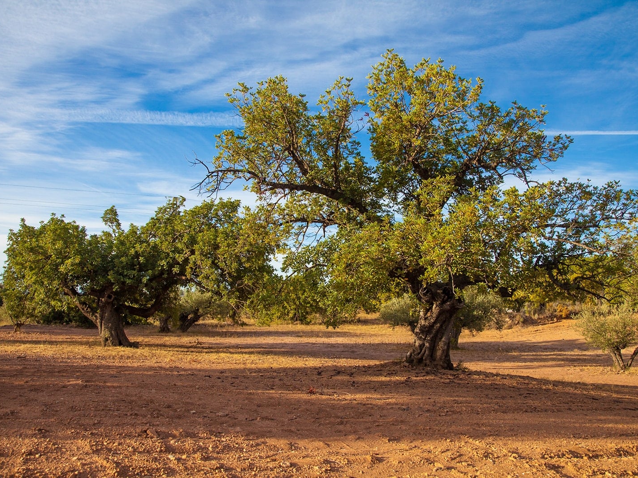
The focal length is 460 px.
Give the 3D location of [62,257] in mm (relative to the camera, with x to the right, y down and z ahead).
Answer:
(-9842, 718, 17433)

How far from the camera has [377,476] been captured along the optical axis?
15.8 ft

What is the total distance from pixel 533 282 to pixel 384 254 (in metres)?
3.65

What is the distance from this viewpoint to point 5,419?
5.86m

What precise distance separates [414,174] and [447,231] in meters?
4.66

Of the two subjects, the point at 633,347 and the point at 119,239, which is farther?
the point at 633,347

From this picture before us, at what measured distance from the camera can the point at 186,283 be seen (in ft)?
60.2

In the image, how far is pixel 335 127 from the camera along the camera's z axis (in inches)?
467

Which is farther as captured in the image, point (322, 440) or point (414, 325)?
point (414, 325)

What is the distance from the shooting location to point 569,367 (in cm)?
1890

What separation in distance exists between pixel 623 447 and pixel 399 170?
796cm

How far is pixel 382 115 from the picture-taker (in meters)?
11.8

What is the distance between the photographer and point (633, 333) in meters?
16.3

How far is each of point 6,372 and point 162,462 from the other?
7505 millimetres

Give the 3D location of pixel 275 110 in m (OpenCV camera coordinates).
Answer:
(-1.10, -3.28, 11.64)

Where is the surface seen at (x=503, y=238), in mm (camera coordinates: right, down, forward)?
(3631, -20, 8971)

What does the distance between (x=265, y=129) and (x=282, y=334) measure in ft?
87.7

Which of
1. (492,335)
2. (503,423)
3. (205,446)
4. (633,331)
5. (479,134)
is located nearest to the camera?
(205,446)

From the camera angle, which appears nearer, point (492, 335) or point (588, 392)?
point (588, 392)

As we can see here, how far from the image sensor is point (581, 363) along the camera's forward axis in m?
20.4

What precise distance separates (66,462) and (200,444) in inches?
57.5

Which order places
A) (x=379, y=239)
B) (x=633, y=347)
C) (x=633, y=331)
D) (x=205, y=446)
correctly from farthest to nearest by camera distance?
1. (x=633, y=347)
2. (x=633, y=331)
3. (x=379, y=239)
4. (x=205, y=446)

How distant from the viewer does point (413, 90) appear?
11.3 metres
